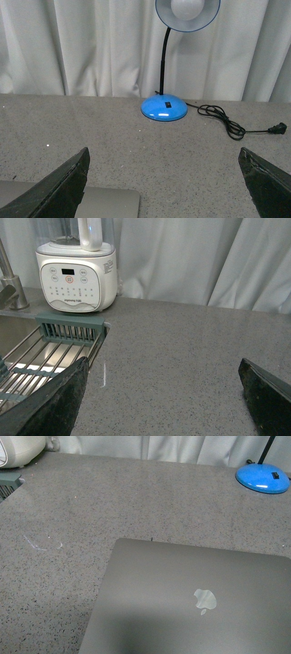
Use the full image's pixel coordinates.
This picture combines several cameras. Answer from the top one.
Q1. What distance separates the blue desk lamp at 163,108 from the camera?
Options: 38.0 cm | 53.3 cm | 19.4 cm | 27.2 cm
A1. 53.3 cm

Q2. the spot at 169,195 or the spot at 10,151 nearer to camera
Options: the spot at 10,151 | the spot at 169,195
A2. the spot at 169,195

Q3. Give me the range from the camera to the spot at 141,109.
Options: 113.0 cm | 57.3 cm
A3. 57.3 cm

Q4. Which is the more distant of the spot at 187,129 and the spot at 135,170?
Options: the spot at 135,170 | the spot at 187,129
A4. the spot at 187,129

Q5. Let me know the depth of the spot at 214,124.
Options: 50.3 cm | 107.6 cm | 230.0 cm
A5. 50.3 cm

